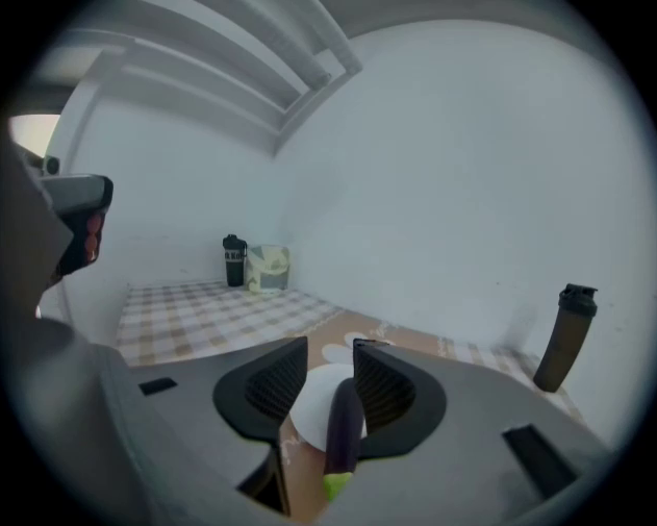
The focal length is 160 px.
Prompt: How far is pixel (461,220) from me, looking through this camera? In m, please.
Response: 0.341 metres

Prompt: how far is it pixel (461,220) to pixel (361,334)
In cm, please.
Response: 40.9 centimetres

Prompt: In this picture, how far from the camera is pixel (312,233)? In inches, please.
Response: 24.8 inches

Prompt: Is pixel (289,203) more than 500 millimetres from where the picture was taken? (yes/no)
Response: yes

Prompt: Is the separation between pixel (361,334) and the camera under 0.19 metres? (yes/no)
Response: no

